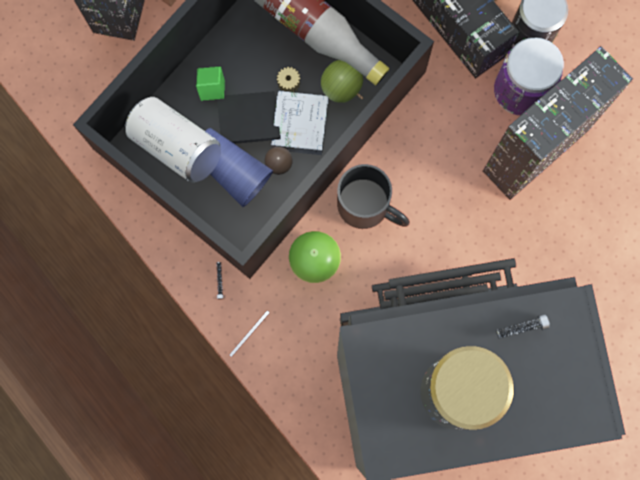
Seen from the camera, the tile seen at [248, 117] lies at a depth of 1.44 m.
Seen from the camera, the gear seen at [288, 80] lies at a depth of 1.48 m.
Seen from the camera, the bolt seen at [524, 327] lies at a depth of 1.01 m.
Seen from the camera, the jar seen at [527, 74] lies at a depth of 1.36 m.
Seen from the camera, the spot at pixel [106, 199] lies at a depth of 1.45 m.
